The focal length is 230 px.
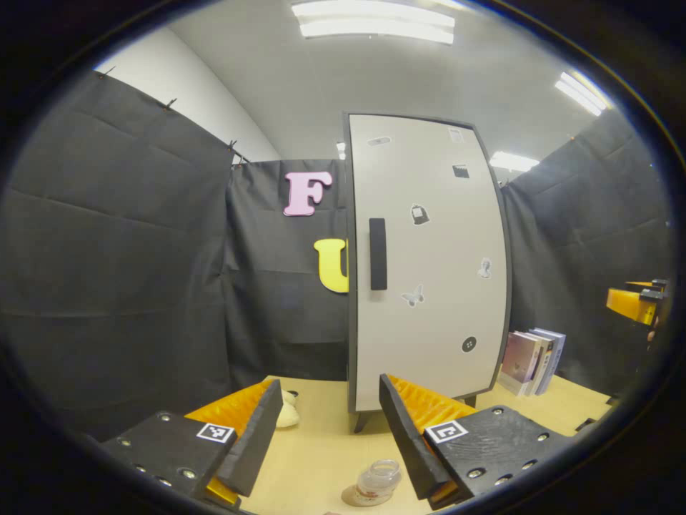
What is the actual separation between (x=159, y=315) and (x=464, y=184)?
3.786ft

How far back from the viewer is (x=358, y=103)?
224.4 centimetres

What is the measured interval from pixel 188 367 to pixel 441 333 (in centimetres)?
102.0

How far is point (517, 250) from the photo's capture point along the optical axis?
1.233 meters

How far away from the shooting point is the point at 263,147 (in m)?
2.745

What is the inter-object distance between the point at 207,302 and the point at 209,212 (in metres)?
0.563

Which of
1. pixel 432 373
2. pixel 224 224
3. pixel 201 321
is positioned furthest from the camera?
pixel 224 224

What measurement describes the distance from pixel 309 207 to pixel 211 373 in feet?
3.929

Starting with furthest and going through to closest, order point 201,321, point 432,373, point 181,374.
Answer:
point 201,321 > point 181,374 > point 432,373

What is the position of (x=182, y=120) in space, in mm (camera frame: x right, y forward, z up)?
(-874, 814, 887)

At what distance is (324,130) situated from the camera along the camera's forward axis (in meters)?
2.802

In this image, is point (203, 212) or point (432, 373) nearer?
point (432, 373)

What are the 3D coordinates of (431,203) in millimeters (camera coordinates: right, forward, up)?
(195, 462, 133)

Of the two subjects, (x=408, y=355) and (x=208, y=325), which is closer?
(x=408, y=355)

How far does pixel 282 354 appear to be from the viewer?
3.278ft

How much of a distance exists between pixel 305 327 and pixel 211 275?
22.39 inches

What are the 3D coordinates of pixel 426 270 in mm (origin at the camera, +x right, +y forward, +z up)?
(173, 446, -30)

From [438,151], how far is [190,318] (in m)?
1.179

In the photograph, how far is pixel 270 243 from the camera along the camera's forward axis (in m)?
1.196

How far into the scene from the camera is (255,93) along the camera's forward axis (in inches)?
76.27

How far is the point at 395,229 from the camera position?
47.6 centimetres

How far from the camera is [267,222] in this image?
1.243 meters

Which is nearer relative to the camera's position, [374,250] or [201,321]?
[374,250]
